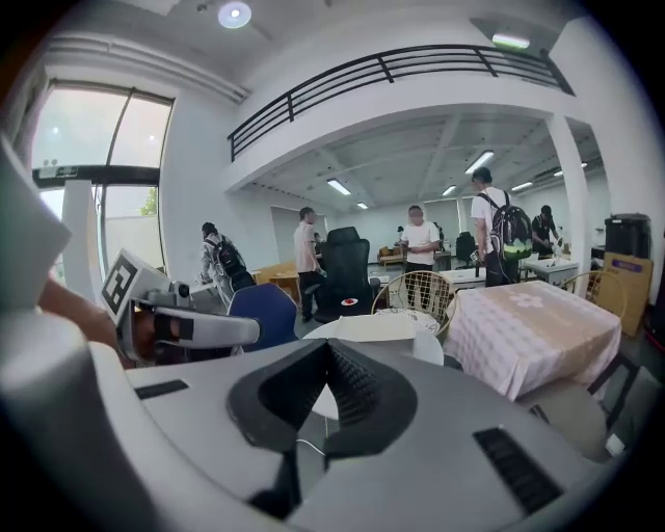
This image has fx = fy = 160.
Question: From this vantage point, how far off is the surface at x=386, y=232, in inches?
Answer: 216 inches

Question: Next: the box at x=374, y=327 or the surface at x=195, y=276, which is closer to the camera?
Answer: the box at x=374, y=327

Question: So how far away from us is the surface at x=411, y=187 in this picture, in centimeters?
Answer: 460 centimeters

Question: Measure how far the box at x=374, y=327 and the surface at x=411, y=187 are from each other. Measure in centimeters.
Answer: 558 centimeters

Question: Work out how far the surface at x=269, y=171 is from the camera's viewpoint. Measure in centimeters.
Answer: 282 centimeters

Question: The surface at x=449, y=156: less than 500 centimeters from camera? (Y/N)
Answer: Y

